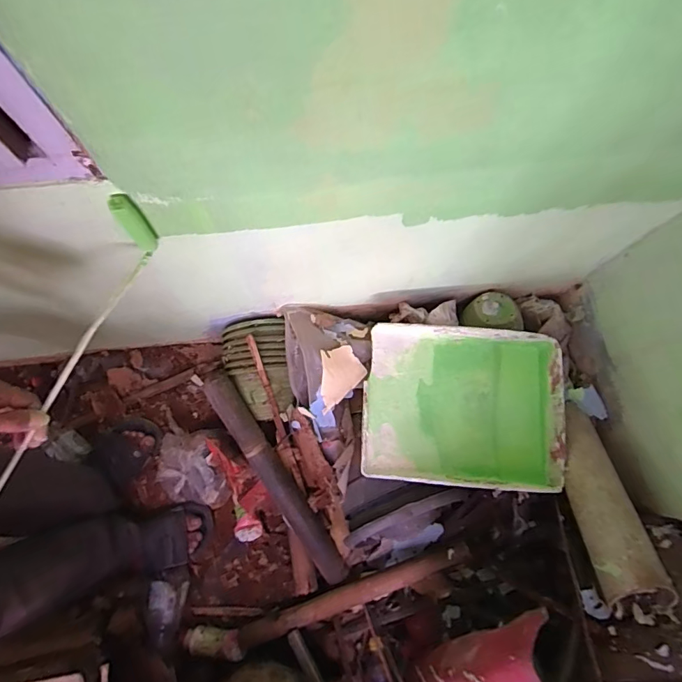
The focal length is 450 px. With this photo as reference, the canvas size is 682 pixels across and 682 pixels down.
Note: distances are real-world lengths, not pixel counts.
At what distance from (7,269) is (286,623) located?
31.66 inches

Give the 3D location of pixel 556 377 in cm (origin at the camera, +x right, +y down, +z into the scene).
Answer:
(40.3, 6.9, 85.1)

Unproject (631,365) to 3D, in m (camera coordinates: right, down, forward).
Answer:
(0.526, 0.044, 0.823)

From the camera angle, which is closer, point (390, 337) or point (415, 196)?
point (415, 196)

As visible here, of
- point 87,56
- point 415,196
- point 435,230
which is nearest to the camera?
point 87,56

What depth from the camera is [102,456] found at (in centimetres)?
97.5

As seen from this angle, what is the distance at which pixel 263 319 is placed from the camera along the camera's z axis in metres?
0.935

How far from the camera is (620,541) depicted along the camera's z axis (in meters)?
0.664

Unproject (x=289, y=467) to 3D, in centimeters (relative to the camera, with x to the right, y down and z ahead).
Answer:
(-10.8, 26.6, 95.5)

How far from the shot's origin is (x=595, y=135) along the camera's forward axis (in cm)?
46.6

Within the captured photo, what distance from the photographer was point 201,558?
992 mm

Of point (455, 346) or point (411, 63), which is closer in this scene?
point (411, 63)

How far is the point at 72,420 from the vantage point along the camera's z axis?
3.319 ft

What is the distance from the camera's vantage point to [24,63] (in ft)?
1.039

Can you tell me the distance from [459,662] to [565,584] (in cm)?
32.0

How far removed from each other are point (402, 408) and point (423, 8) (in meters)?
0.637

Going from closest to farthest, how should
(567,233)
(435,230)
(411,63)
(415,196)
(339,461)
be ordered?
(411,63) < (415,196) < (435,230) < (567,233) < (339,461)

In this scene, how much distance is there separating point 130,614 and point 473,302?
0.957 metres

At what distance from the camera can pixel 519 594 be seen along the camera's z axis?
0.847 meters

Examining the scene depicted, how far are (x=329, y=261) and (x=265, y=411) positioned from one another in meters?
0.371

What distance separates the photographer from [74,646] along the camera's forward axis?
28.68 inches

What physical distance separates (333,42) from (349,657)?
1.049m

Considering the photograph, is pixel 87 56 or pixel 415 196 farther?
pixel 415 196
